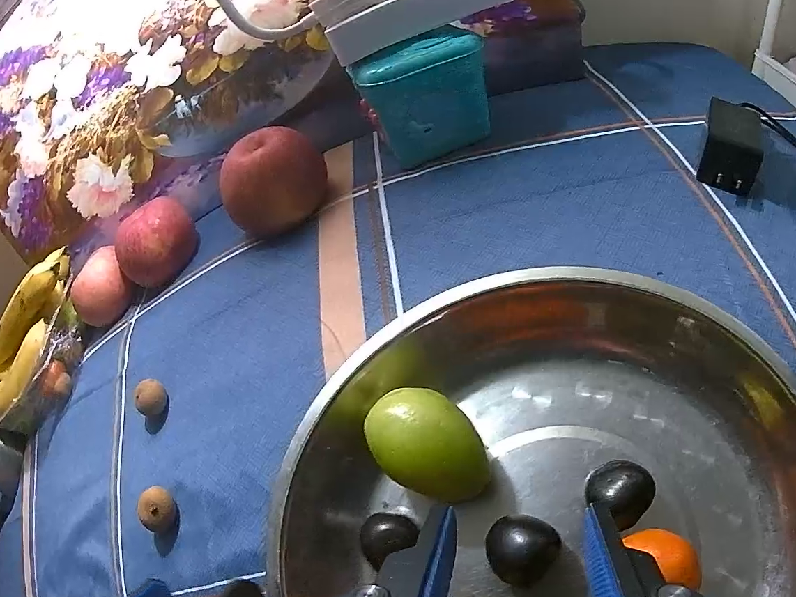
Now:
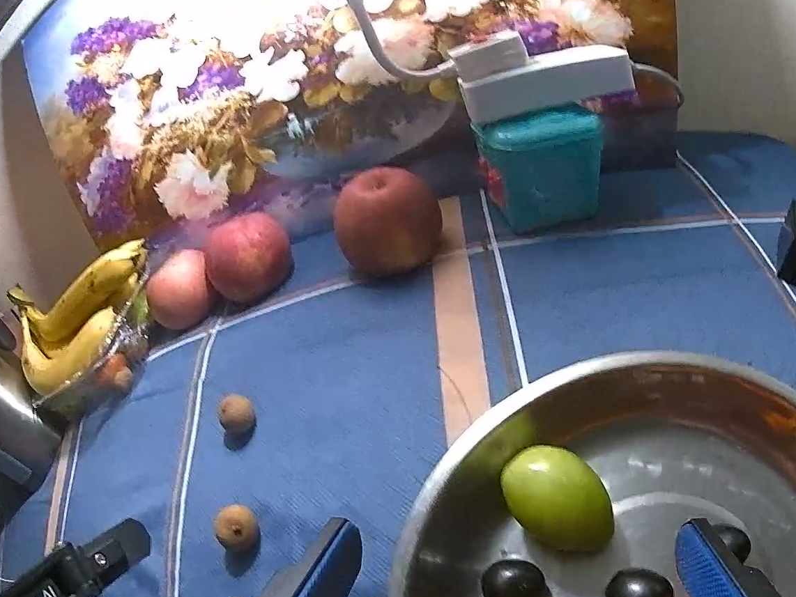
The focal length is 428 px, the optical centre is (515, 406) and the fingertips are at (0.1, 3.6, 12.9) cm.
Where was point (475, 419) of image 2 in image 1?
[341, 367]
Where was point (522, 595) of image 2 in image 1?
[394, 552]
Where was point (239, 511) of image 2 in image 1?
[155, 492]
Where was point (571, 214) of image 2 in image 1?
[460, 140]
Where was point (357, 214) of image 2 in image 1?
[236, 181]
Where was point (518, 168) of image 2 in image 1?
[392, 102]
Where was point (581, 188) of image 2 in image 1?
[465, 111]
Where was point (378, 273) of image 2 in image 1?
[268, 233]
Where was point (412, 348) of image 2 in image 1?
[296, 304]
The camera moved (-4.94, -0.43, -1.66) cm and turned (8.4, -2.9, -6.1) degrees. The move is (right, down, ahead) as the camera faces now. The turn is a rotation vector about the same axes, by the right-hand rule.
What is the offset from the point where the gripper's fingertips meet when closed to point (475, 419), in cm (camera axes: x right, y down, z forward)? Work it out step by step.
Match in image 1: (341, 367)
Lens distortion: small
Corrected for the turn = (341, 367) rotated by (-8.4, 2.9, 6.1) degrees = (368, 413)
Shift in x = 368 - 475 = -107 px
Pixels from centre = 368 - 515 = -147 px
Depth = (focal length * move right - pixels from centre * move ahead) / shift = (428 * (-4.94) - (-147) * (-1.66)) / (-107) = (-2114.32 - 244.02) / (-107) = -2358.34 / (-107) = 22.0 cm
Right of the camera = (x - centre x) * depth / focal length = (475 - 515) * 22.0 / 428 = -2.1 cm
Down from the camera = (y - centre y) * depth / focal length = (419 - 406) * 22.0 / 428 = 0.7 cm
From the fingertips = (right, down, depth) - fingertips = (-2.1, 0.7, 22.0) - (0.1, 3.6, 12.9) = (-2.2, -2.9, 9.1) cm
Is that point where the fingertips would close? no
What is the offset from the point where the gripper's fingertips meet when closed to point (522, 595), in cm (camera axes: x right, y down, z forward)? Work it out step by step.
Match in image 1: (394, 552)
Lens distortion: small
Corrected for the turn = (394, 552) rotated by (-8.4, 2.9, 6.1) degrees = (392, 610)
Shift in x = 392 - 522 = -130 px
Pixels from centre = 392 - 515 = -123 px
Depth = (focal length * move right - pixels from centre * move ahead) / shift = (428 * (-4.94) - (-123) * (-1.66)) / (-130) = (-2114.32 - 204.18) / (-130) = -2318.5 / (-130) = 17.8 cm
Right of the camera: about 0.3 cm
Down from the camera: about 8.5 cm
From the fingertips = (right, down, depth) - fingertips = (0.3, 8.5, 17.8) - (0.1, 3.6, 12.9) = (0.2, 4.9, 4.9) cm
Is that point where the fingertips would close? no
